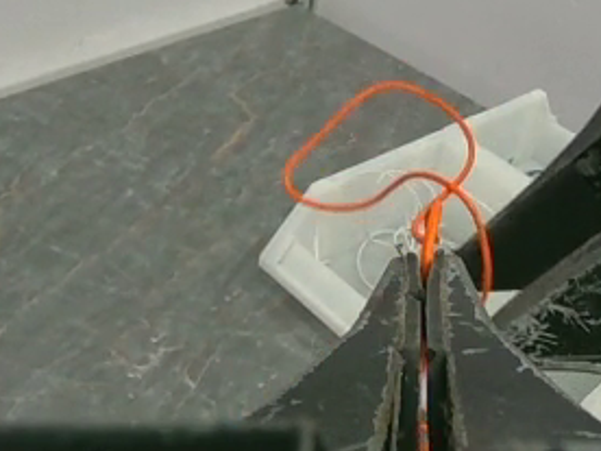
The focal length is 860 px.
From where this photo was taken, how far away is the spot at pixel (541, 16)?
84.1 centimetres
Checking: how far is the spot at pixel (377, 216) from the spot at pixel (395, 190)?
2.4 centimetres
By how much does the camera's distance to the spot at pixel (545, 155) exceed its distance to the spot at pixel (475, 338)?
68.7 centimetres
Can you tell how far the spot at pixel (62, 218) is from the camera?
64.8 centimetres
